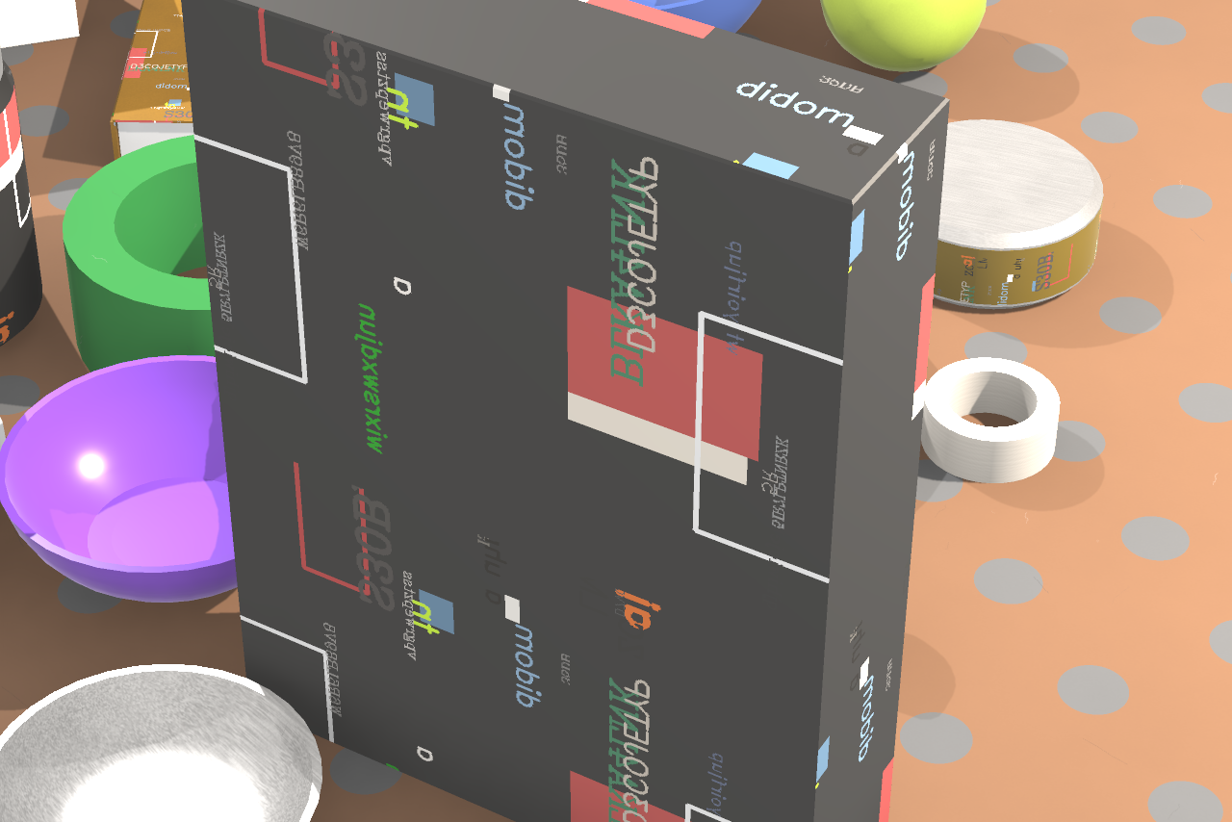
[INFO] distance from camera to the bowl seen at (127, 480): 107.8 cm
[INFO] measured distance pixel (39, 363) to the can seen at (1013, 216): 36.6 cm
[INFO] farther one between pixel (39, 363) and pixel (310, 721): pixel (39, 363)
